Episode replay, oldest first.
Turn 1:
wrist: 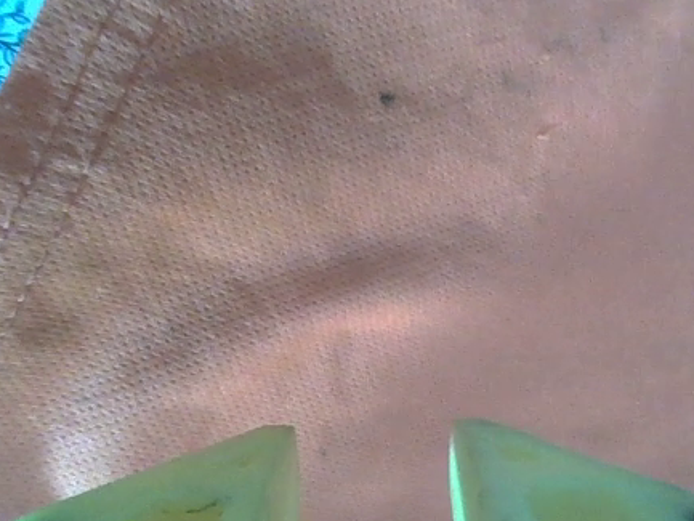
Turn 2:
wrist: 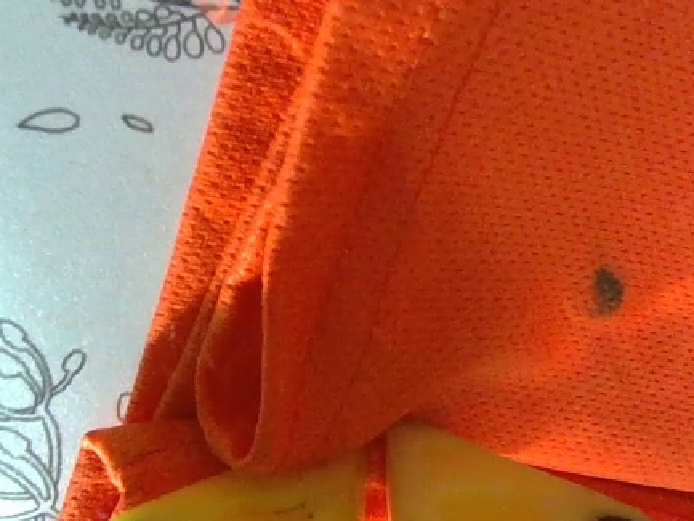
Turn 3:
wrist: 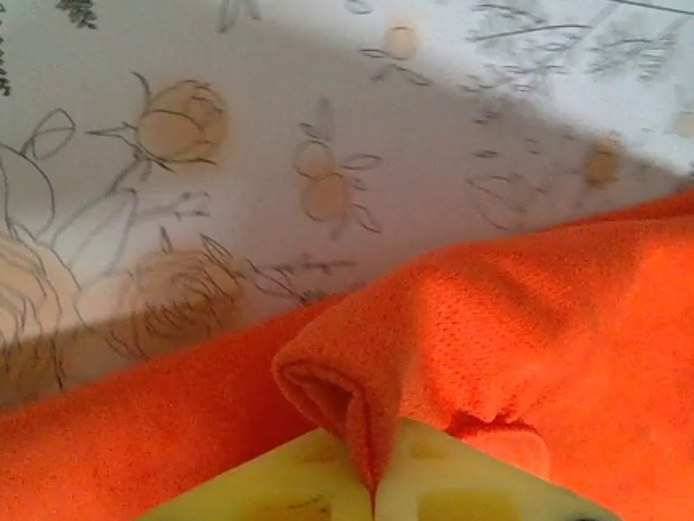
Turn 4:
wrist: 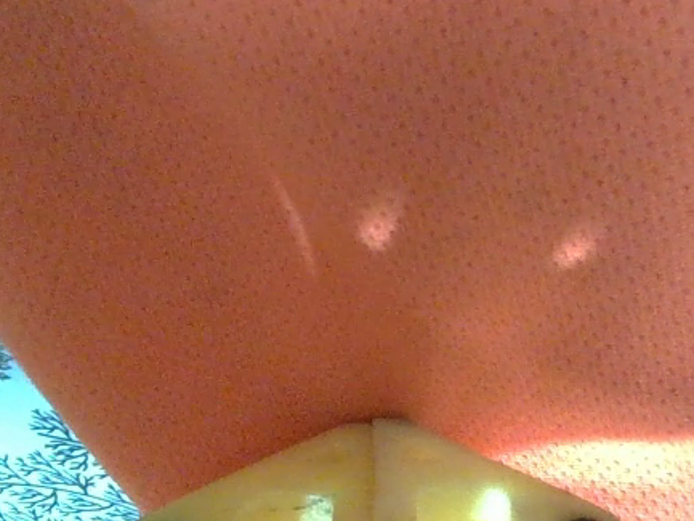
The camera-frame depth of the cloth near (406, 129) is 2.7 inches.
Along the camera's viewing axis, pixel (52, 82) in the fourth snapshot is 2.8 inches out.
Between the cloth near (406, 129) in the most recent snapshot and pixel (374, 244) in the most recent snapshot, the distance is 0.6 inches.
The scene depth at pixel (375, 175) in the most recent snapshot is 2.9 inches.
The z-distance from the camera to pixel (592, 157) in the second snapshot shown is 3.1 inches.
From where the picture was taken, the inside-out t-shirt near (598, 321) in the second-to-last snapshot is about 6.2 inches away.
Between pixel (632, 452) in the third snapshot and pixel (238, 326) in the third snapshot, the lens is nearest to pixel (238, 326) in the third snapshot.
